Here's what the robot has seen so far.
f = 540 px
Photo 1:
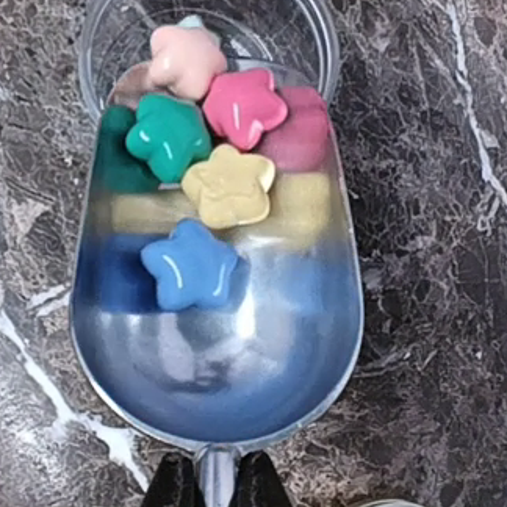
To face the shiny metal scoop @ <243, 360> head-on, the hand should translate 0.6 centimeters right and 1.2 centimeters up.
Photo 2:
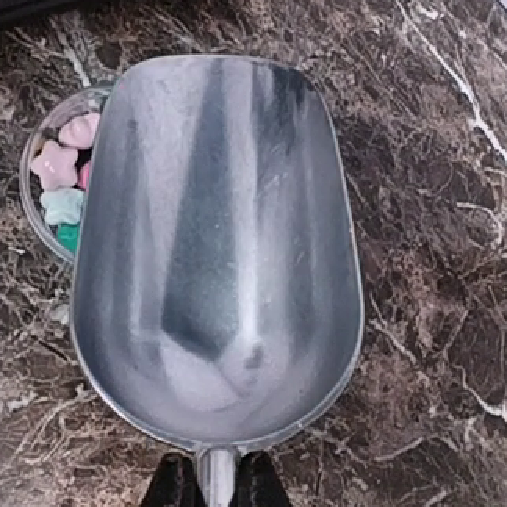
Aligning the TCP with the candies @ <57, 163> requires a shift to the left.
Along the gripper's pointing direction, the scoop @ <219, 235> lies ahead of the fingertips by 5.0 centimeters.
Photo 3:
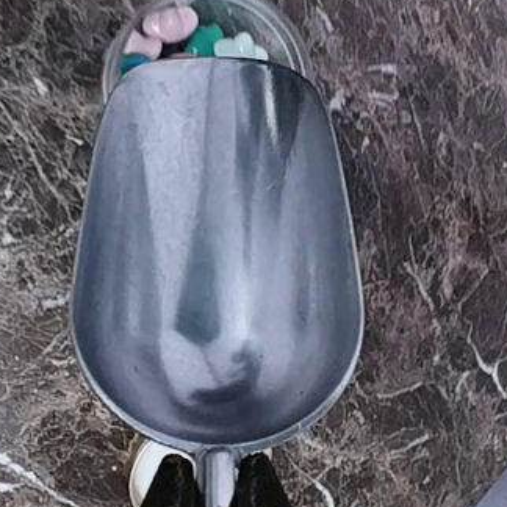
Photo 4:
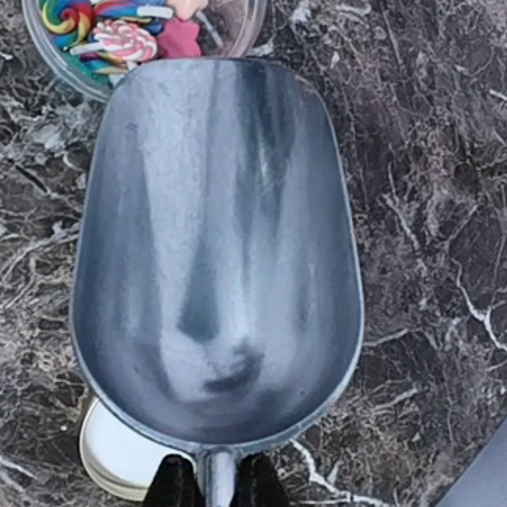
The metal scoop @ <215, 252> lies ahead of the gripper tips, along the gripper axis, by 3.1 centimeters.
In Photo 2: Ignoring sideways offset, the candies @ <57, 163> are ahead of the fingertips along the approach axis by 16.8 centimeters.
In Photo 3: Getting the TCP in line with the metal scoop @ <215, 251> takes 0.0 centimeters right and 3.1 centimeters up.
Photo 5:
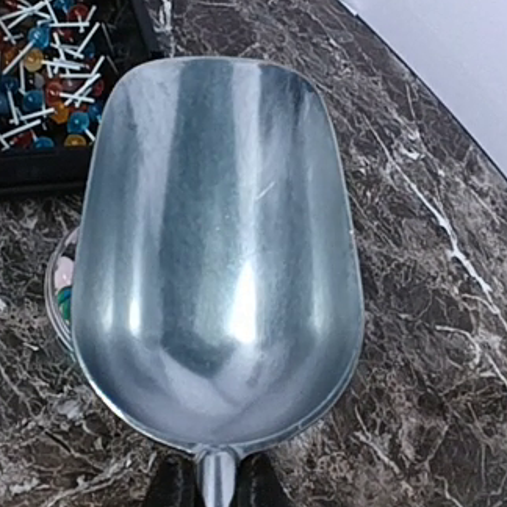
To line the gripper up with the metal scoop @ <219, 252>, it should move 0.1 centimeters right and 2.8 centimeters up.
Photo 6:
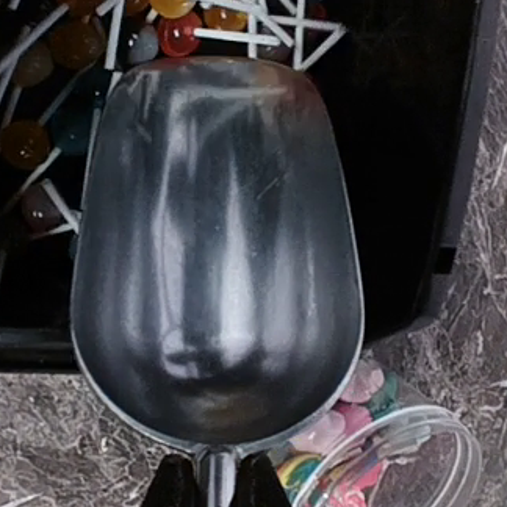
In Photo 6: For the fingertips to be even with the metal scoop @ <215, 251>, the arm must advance 3.4 centimeters.
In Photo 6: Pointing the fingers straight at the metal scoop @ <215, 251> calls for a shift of 0.0 centimeters right and 3.1 centimeters up.
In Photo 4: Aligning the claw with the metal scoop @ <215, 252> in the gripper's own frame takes 0.0 centimeters right and 3.2 centimeters up.
